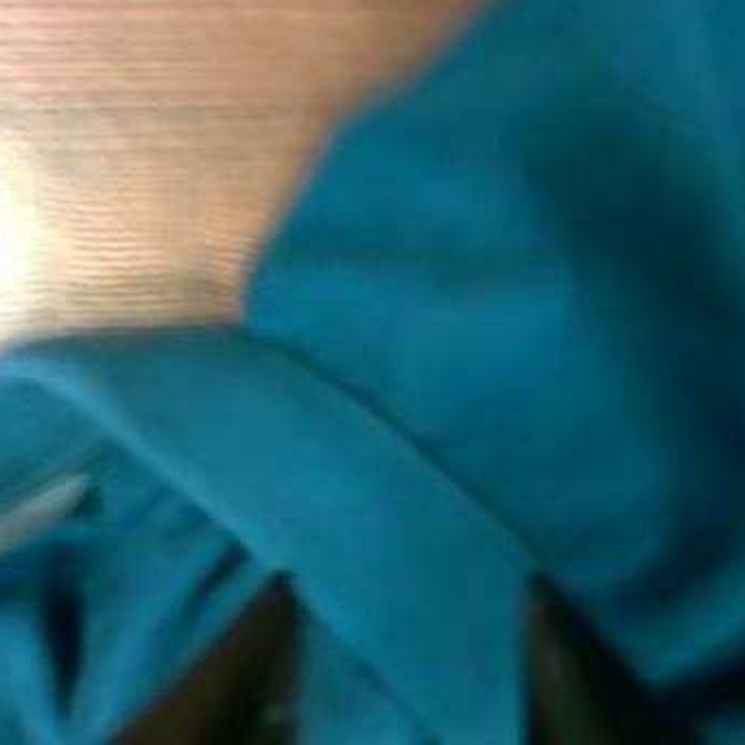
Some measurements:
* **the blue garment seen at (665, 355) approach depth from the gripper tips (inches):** 4.0
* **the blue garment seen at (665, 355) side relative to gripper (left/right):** right
